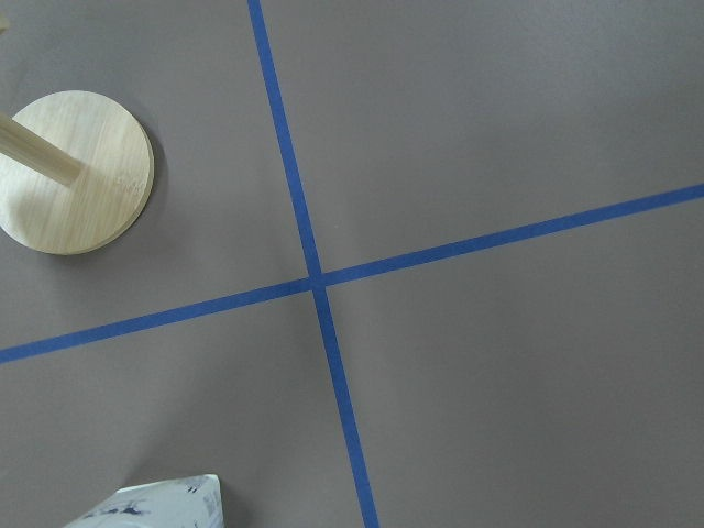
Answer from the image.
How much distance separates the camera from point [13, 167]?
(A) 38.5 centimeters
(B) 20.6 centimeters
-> A
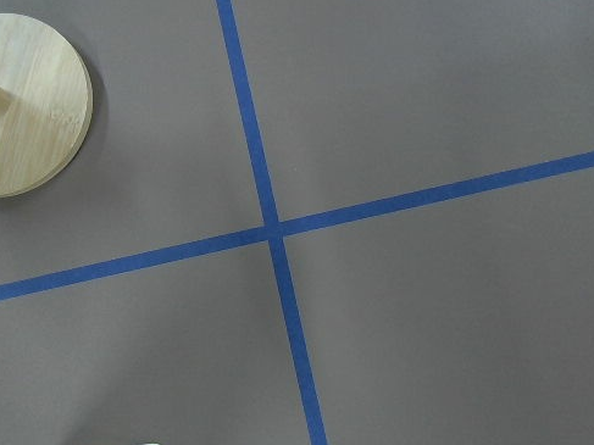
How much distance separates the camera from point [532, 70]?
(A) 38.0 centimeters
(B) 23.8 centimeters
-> A
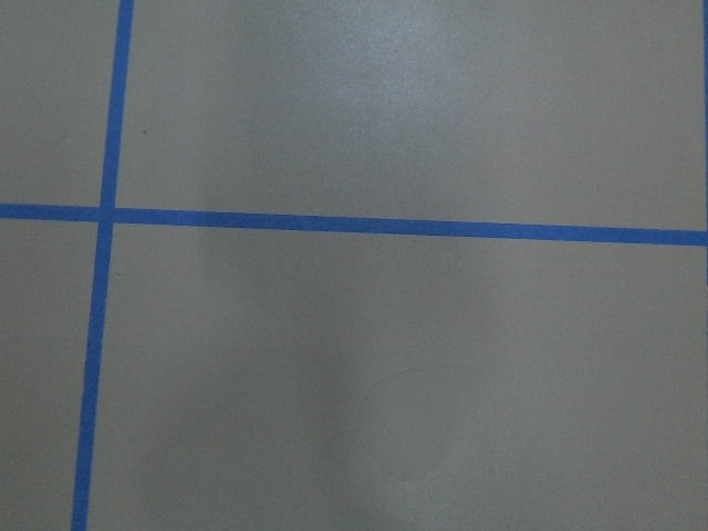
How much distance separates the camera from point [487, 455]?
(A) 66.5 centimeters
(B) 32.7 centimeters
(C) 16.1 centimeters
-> B
